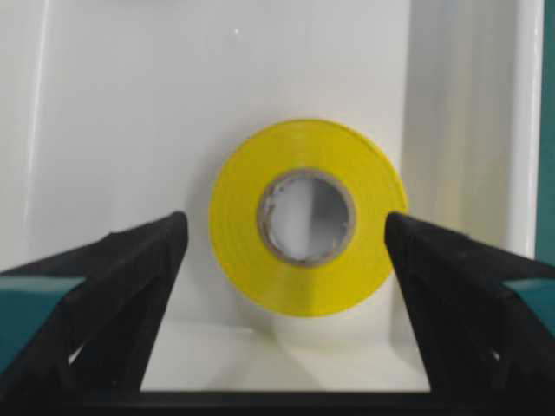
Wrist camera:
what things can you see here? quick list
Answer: roll of tape, white tray or drawer, black gripper fingers, teal surface
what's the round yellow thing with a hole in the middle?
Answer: looks like a roll of tape
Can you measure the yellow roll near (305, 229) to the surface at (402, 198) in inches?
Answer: 1.6 inches
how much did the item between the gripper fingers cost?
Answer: can't tell from a photo
